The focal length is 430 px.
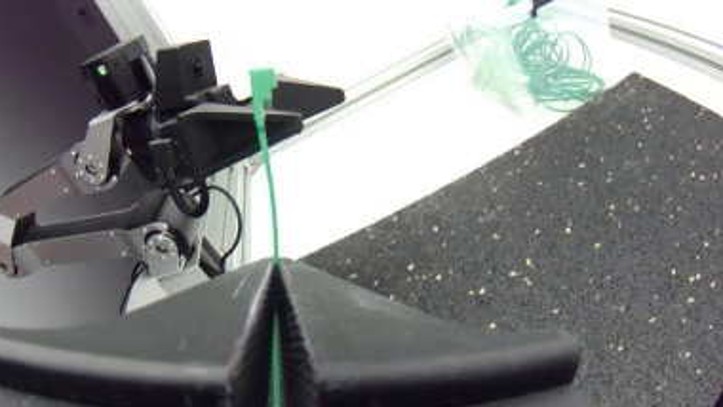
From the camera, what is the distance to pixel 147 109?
0.334 m

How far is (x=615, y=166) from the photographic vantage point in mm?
403

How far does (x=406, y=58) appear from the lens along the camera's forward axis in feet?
2.644

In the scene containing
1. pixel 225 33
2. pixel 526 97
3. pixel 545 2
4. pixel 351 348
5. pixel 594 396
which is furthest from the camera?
pixel 225 33

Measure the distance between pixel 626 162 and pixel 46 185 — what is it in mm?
615

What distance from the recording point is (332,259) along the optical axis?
1.622 ft

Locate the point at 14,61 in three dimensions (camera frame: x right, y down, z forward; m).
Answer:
(-1.439, -0.571, 1.311)

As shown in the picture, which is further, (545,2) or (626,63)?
(626,63)

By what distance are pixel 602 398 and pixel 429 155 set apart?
1.355 feet

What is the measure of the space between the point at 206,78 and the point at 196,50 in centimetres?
2.7

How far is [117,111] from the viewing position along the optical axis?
0.330 meters

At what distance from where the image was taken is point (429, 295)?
39.9 centimetres

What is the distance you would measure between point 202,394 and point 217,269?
47.7 centimetres

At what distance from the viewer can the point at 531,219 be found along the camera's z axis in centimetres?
41.0

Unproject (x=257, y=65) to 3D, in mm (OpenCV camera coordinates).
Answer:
(-192, -259, 768)

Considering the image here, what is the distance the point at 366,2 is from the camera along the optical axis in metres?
0.748

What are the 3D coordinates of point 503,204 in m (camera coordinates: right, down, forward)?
(0.151, 0.004, 0.445)

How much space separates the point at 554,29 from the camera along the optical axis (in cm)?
47.0

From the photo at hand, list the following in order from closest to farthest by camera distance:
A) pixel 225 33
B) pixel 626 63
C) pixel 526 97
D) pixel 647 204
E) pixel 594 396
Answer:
1. pixel 594 396
2. pixel 647 204
3. pixel 526 97
4. pixel 626 63
5. pixel 225 33

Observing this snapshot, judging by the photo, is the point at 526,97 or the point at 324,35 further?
the point at 324,35

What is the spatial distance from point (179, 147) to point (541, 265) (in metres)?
0.316

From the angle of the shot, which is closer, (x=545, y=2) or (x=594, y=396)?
(x=594, y=396)

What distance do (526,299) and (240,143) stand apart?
265 millimetres
